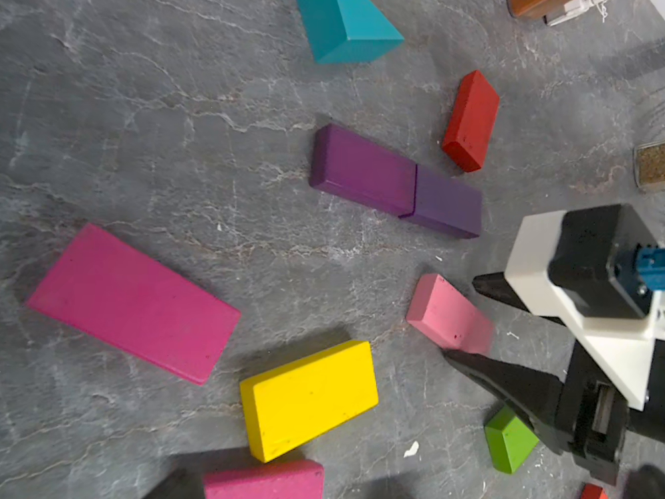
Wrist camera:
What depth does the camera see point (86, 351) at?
0.17 m.
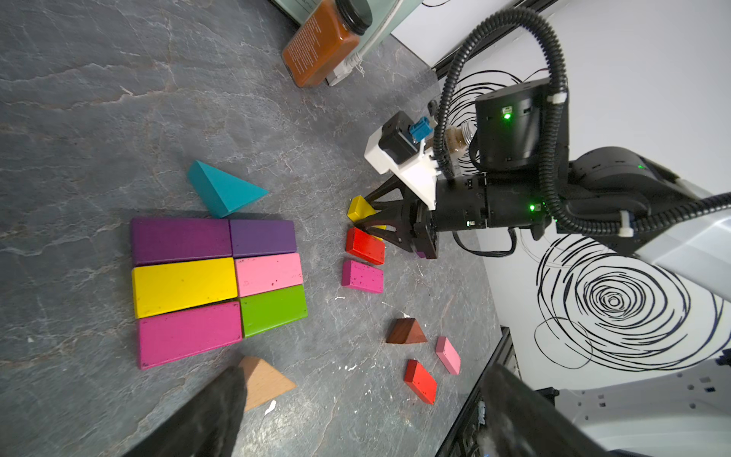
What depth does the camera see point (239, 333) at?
0.20 m.
